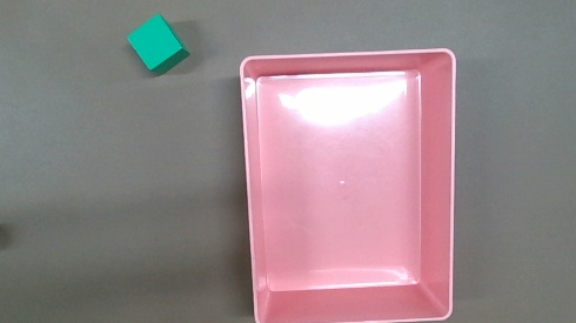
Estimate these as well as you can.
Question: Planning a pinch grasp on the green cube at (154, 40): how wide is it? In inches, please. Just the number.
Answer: 2.0

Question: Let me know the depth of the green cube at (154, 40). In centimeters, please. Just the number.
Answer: 54.2

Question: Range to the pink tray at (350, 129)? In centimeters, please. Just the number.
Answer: 61.3

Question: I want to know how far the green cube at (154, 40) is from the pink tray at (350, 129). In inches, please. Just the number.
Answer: 10.7

